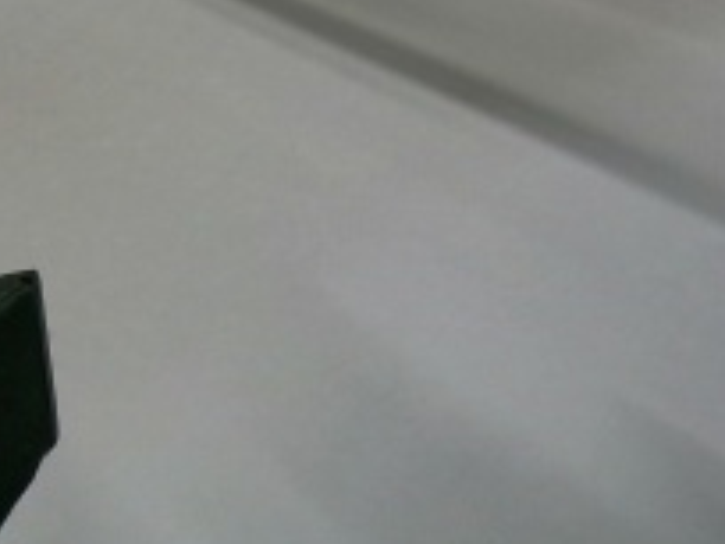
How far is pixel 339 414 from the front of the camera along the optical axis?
137 millimetres

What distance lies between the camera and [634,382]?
0.131 metres

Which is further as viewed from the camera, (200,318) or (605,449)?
(200,318)

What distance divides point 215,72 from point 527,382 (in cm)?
11.9

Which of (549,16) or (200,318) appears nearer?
(200,318)

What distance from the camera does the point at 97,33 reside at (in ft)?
0.731

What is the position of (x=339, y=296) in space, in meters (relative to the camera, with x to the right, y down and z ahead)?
(-0.005, 0.005, 0.152)

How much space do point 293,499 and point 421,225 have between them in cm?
6.0

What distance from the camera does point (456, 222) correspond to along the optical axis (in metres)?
0.157

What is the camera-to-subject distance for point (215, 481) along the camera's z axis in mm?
134

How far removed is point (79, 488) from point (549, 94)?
0.416 ft

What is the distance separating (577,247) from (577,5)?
76mm

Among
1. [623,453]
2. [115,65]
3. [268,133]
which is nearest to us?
[623,453]

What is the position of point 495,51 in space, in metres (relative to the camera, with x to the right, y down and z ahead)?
(0.032, -0.054, 0.186)

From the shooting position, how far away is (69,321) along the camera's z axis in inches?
6.35

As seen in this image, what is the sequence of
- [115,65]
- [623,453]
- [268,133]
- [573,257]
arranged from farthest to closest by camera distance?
[115,65], [268,133], [573,257], [623,453]

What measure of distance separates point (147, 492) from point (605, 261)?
93 millimetres

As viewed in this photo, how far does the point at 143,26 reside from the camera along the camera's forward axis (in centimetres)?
22.1

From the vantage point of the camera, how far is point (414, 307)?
0.147 meters

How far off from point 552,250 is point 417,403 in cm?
4.0

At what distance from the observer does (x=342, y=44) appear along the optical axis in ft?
0.652

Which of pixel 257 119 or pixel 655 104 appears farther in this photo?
pixel 257 119

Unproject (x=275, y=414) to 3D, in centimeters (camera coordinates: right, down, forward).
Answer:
(-1.6, 2.5, 13.9)
